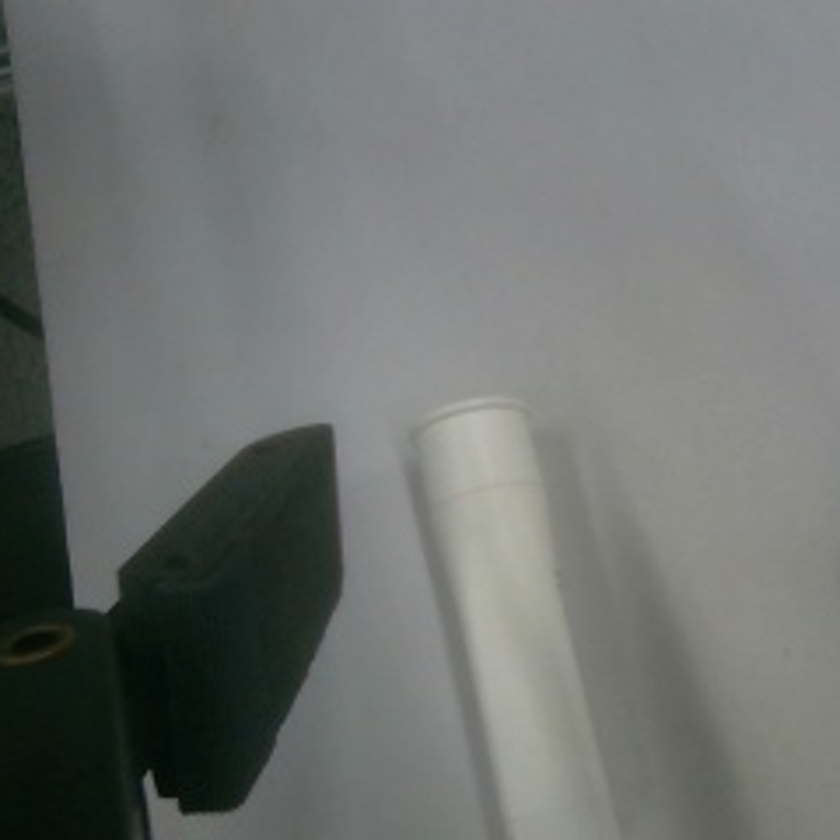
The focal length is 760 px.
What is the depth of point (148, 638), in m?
0.065
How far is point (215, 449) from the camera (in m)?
0.180
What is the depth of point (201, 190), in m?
0.206
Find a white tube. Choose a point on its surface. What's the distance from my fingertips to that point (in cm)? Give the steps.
Where the fingertips would meet: at (584, 464), depth ~ 11.2 cm
White tube: at (481, 474), depth ~ 15.1 cm
Forward = object depth - fingertip depth = 15.1 - 11.2 = 3.9 cm
Right of the fingertips ~ -1.7 cm
Down from the fingertips ~ 0.4 cm
Distance = sqrt(forward**2 + right**2 + down**2) = sqrt(3.9**2 + (-1.7)**2 + 0.4**2) = 4.3 cm
